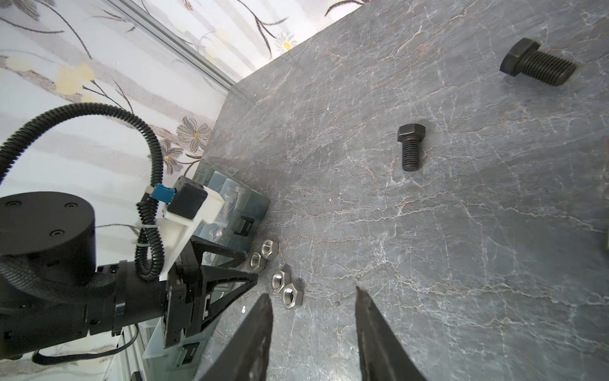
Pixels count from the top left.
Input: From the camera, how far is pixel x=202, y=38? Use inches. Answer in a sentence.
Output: The z-distance from the camera to pixel x=202, y=38 is 24.5 in.
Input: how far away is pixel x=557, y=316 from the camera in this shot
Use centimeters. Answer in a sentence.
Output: In camera coordinates, pixel x=557, y=316 has a depth of 12.6 cm.
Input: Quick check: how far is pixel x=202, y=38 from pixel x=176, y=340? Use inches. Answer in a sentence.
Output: The distance from pixel x=202, y=38 to pixel x=176, y=340 is 27.6 in.
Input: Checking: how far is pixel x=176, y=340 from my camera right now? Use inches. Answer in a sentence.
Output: Pixel x=176, y=340 lies at roughly 8.4 in from the camera.
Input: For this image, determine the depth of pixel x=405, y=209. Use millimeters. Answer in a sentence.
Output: In this image, the depth of pixel x=405, y=209 is roughly 206 mm.
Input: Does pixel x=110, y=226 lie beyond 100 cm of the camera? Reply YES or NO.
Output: NO
